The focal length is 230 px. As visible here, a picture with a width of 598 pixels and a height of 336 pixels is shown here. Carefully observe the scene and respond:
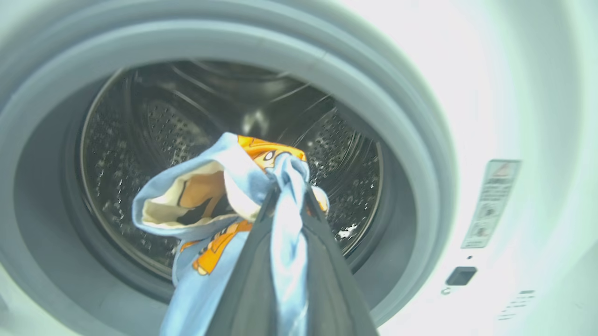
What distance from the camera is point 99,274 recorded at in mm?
232

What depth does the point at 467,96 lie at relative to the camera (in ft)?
0.397

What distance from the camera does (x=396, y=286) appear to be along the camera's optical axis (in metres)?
0.198

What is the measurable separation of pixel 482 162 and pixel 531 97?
1.75 inches

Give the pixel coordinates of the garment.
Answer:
(205, 200)

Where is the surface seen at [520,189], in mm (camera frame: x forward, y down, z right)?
(152, 18, 150)

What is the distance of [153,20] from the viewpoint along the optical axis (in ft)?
0.301

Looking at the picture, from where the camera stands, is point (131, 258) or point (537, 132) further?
point (131, 258)

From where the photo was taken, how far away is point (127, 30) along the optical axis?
0.298 feet

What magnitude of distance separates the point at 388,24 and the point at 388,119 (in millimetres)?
46

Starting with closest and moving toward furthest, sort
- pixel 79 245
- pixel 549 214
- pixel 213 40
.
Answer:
pixel 213 40, pixel 549 214, pixel 79 245

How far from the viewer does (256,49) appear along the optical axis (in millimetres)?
102

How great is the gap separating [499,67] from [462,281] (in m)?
0.188

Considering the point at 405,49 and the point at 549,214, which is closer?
the point at 405,49

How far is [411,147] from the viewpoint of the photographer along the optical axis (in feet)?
0.439

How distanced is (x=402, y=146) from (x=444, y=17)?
65 mm

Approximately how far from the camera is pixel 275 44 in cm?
10.2

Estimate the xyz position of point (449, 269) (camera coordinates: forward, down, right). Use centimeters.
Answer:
(19.9, 9.3, 13.2)
